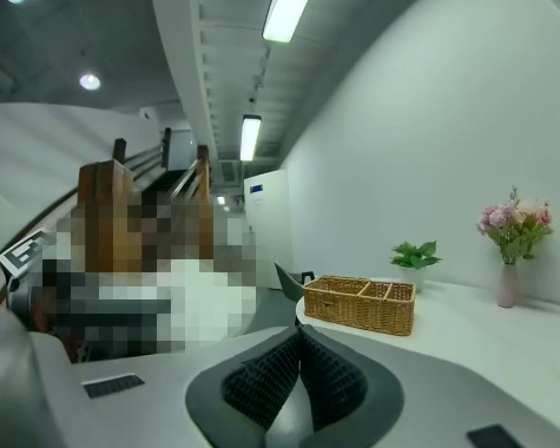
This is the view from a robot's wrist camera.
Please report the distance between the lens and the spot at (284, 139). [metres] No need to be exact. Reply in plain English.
The estimated depth of the spot at (284, 139) from the camera is 3.0 m.
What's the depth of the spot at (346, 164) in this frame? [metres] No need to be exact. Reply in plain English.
The estimated depth of the spot at (346, 164) from the camera is 1.3 m.
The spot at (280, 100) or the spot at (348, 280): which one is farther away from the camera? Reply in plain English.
Comparing the spot at (280, 100) with the spot at (348, 280), the object at greater depth is the spot at (280, 100).
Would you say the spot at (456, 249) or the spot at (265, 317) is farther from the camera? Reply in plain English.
For the spot at (456, 249) versus the spot at (265, 317), the deeper object is the spot at (265, 317).
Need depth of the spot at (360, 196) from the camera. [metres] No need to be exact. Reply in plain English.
The depth of the spot at (360, 196) is 1.2 m.
